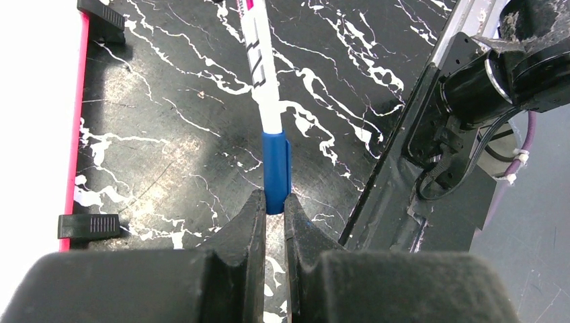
- In the actual world, the point at x=256, y=167 is how far from the point at x=142, y=147 (cm)?
- 9 centimeters.
- Tell me the distance from the viewpoint to the point at x=256, y=167. [cm]
- 24 centimeters.
- The point at x=412, y=245 is less than 20 centimeters from camera, true? Yes or no?
- No.
- In this picture, how far from the camera is the point at x=192, y=235 (cm)?
- 21 centimeters.
- the camera and the point at x=450, y=33 more than 24 centimeters apart? Yes or no?
- Yes.
- Estimate, in the real 3D scene, the distance from the point at x=192, y=235 to the point at x=412, y=245. [cm]
- 19 centimeters.
